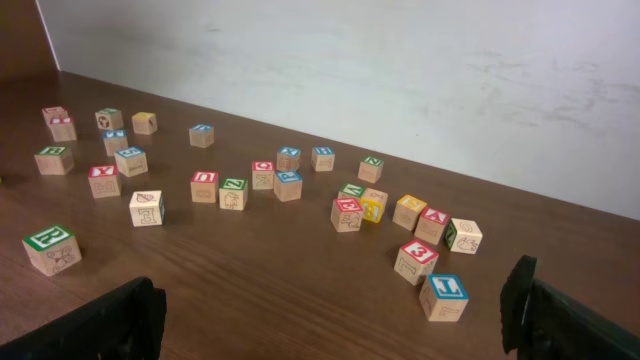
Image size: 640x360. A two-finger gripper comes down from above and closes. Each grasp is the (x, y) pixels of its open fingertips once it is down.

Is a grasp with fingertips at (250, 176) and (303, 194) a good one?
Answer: Yes

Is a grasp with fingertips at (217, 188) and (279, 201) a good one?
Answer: No

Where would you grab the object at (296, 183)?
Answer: [[246, 180], [305, 192]]

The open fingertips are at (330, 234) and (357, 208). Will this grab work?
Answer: No

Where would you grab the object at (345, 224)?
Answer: [[322, 220], [368, 221]]

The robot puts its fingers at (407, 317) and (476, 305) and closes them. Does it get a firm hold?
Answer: Yes

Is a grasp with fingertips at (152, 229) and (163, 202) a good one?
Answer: Yes

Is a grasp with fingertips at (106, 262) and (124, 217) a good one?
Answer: No

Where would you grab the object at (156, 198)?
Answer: [[124, 216], [173, 213]]

